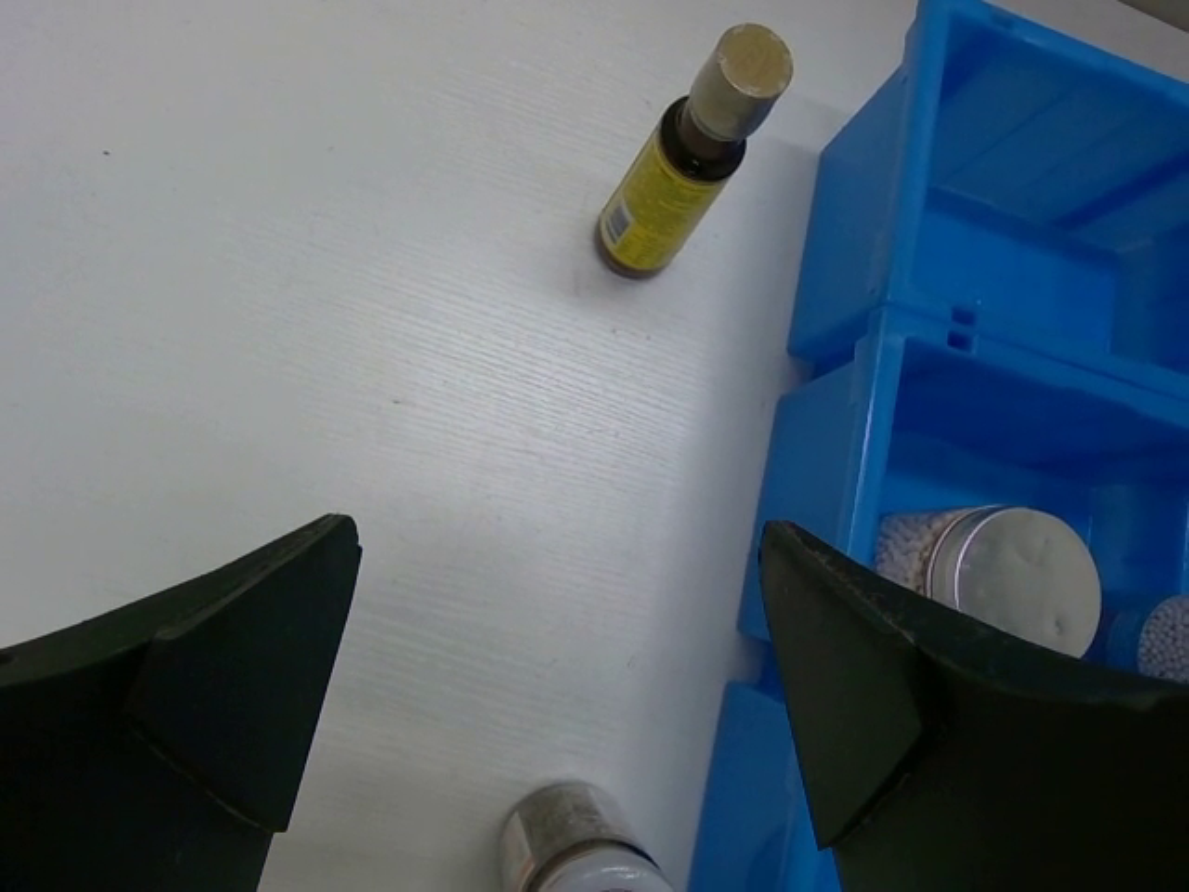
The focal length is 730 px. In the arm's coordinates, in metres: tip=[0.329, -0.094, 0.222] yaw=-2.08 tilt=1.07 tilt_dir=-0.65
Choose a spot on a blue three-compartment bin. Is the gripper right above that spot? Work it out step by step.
Blue three-compartment bin: at (993, 314)
Going straight down, the gripper lands at: (465, 558)
Gap right in the picture: about 0.204 m
Gap up in the picture: about 0.099 m
Picture right, in the arm's axes = (cos(yaw), sin(yaw)) = (cos(-2.08), sin(-2.08)) = (-0.487, -0.873)
Picture up, in the arm's axes = (-sin(yaw), cos(yaw)) = (0.873, -0.487)
Move = gap right * picture right + gap up * picture up = 0.204 * (-0.487, -0.873) + 0.099 * (0.873, -0.487) = (-0.013, -0.226) m
New position = tip + move = (0.329, -0.094) + (-0.013, -0.226) = (0.316, -0.320) m
Distance to move = sqrt((-0.013)^2 + (-0.226)^2) = 0.226 m
Lined up (within 0.02 m)? 0.226 >= 0.02, so no
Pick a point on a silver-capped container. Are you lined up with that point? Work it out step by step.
Silver-capped container: at (1013, 567)
Going straight down, the gripper lands at: (465, 558)
Gap right in the picture: about 0.165 m
Gap up in the picture: about -0.005 m
Picture right, in the arm's axes = (cos(yaw), sin(yaw)) = (cos(-2.08), sin(-2.08)) = (-0.487, -0.873)
Picture up, in the arm's axes = (-sin(yaw), cos(yaw)) = (0.873, -0.487)
Move = gap right * picture right + gap up * picture up = 0.165 * (-0.487, -0.873) + (-0.005) * (0.873, -0.487) = (-0.085, -0.142) m
New position = tip + move = (0.329, -0.094) + (-0.085, -0.142) = (0.244, -0.236) m
Distance to move = sqrt((-0.085)^2 + (-0.142)^2) = 0.165 m
Lined up (within 0.02 m)? 0.165 >= 0.02, so no
